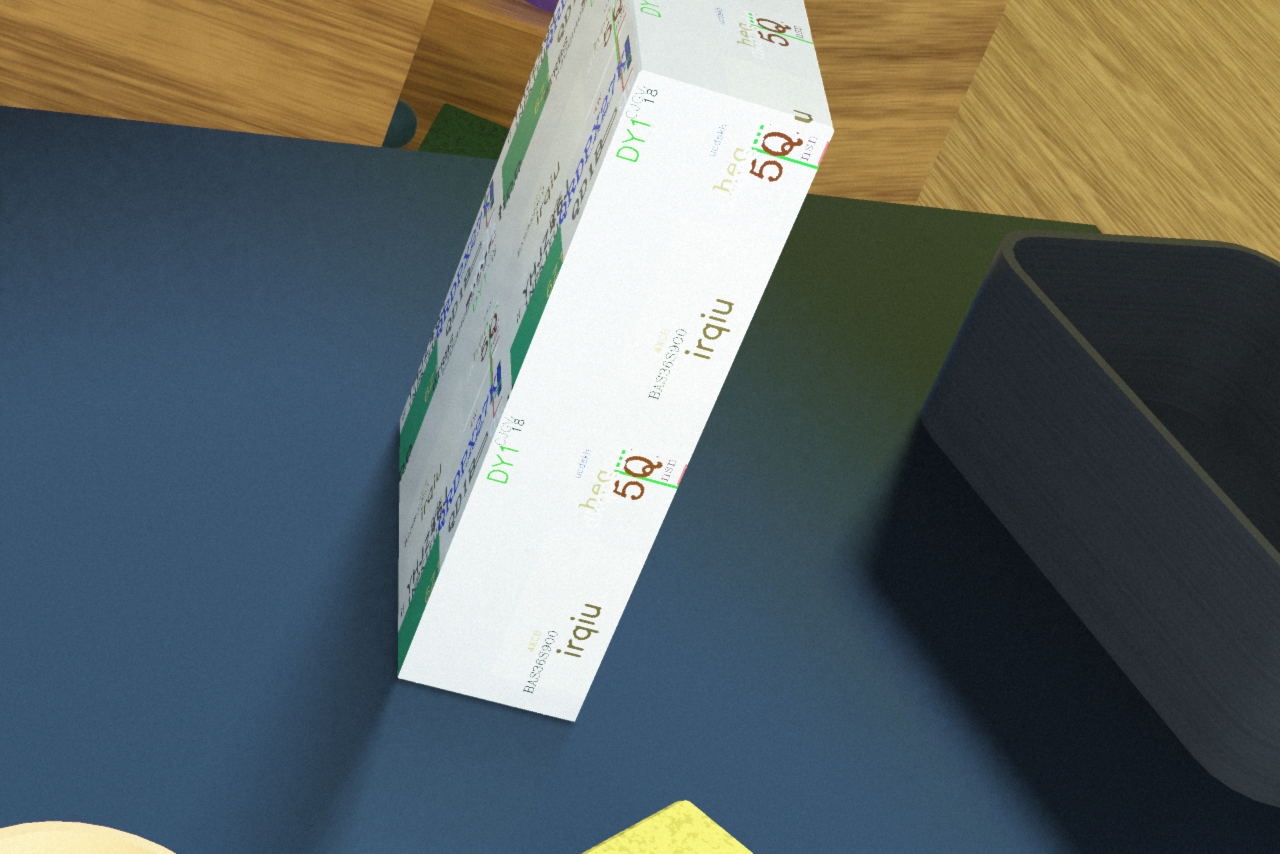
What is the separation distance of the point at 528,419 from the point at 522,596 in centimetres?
6.4

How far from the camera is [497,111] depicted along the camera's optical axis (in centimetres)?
265.9

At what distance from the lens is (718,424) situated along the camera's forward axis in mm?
1182

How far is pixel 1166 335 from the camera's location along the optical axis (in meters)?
1.295

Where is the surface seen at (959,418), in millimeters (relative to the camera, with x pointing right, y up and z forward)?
(122, 3, 1217)

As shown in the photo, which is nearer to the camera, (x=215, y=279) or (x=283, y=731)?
(x=283, y=731)

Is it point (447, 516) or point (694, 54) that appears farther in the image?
point (447, 516)

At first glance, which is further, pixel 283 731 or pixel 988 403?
pixel 988 403

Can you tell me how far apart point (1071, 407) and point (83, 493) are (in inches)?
14.55

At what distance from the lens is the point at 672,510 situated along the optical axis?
1.121m

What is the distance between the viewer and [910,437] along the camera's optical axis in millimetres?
1225

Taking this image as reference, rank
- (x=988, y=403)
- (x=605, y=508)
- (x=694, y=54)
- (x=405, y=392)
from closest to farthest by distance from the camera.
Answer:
1. (x=694, y=54)
2. (x=605, y=508)
3. (x=405, y=392)
4. (x=988, y=403)

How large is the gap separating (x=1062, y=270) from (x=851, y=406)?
0.100 meters

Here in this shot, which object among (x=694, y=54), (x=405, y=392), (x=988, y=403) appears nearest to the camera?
(x=694, y=54)

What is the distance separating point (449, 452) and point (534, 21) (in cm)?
145.2

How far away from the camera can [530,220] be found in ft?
3.183

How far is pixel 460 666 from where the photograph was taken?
98.2cm

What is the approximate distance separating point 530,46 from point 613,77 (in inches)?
68.38

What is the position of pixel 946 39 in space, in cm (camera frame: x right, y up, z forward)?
(22.8, 28.8, 236.6)

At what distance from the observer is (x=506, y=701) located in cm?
99.1

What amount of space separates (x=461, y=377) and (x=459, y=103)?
65.55 inches

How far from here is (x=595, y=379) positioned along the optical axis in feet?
3.044

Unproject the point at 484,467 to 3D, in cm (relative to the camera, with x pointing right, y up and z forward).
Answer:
(-4.6, -1.2, 94.2)
